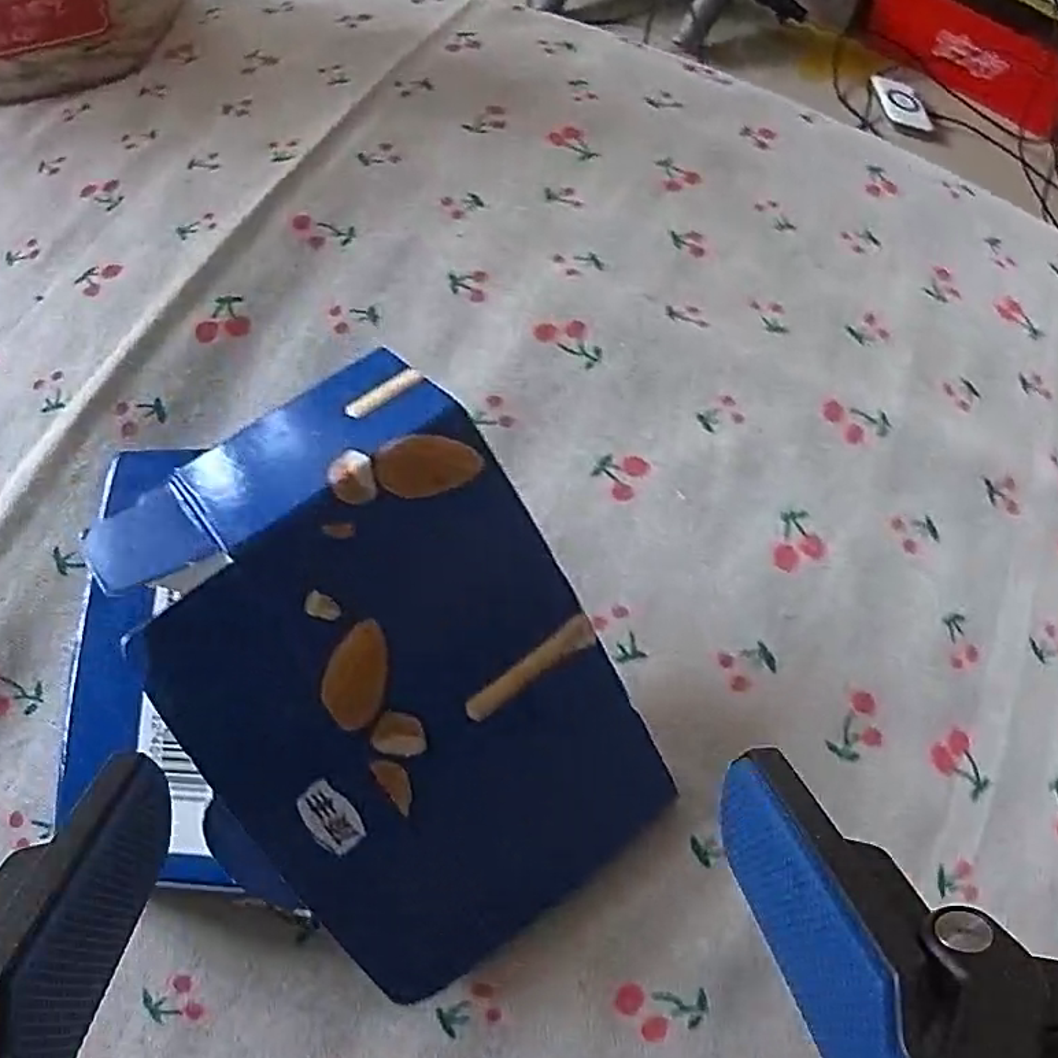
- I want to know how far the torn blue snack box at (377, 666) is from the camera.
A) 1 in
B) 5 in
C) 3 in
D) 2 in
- B) 5 in
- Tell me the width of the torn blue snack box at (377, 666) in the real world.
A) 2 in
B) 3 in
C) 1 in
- B) 3 in
